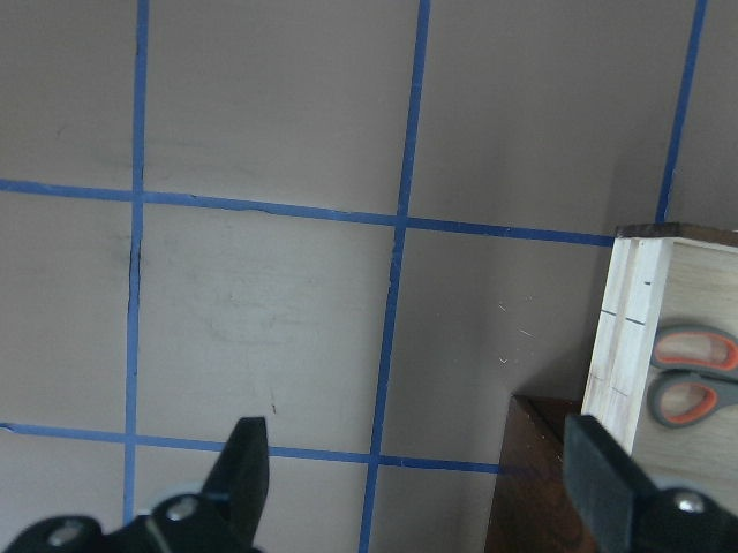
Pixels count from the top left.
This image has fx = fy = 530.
Query: How far into the scene is the point at [245, 120], counting from the camera? Use mm.
Result: approximately 480 millimeters
Query: Measure the straight-line distance from the point at [29, 58] to the point at [270, 80]. Use mm.
Result: approximately 212 millimeters
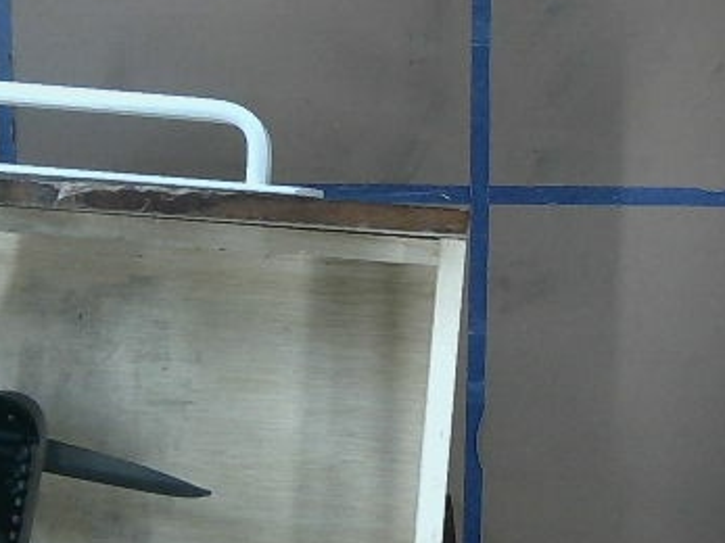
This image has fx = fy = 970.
Query: How far into the scene is the point at [698, 149], counting from the camera? Use mm.
Result: approximately 494 millimeters
Query: Measure the straight-line distance from the point at [698, 149] to the point at [686, 7]. Use mm.
Result: approximately 74 millimeters
